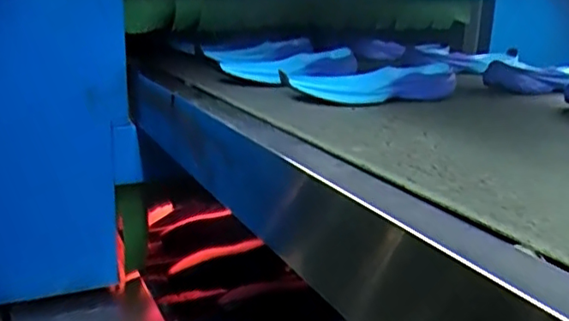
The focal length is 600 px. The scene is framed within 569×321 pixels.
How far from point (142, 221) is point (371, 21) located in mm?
609

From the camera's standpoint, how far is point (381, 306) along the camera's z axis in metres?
1.296

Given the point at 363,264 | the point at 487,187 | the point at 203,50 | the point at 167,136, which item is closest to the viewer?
the point at 487,187

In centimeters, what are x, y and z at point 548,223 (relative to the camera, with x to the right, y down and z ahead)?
(17.2, 4.1, 39.0)

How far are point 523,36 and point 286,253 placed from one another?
2.359 feet

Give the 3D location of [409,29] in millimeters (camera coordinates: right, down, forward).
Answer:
(269, -281, 1291)

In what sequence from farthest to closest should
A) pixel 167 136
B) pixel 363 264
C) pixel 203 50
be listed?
pixel 363 264 > pixel 203 50 > pixel 167 136

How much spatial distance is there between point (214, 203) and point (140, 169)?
0.377 m

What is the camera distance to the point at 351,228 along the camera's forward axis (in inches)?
46.33

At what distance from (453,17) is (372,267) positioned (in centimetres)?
57.4

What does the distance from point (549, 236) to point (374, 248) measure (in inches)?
34.45

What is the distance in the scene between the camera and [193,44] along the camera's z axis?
1091mm

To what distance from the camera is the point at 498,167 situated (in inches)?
20.39

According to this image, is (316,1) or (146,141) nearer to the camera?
(146,141)

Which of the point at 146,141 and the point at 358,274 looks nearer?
the point at 146,141

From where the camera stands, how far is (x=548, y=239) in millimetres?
362

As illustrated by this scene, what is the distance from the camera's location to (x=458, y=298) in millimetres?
1311

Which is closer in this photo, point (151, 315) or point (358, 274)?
point (151, 315)

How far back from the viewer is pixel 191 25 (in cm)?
108.1

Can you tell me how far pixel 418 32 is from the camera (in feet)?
4.263

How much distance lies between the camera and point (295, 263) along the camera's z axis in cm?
118.5

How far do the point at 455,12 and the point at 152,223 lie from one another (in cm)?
81.2

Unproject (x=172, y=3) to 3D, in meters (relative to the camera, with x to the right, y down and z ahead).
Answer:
(-0.191, -0.267, 1.024)
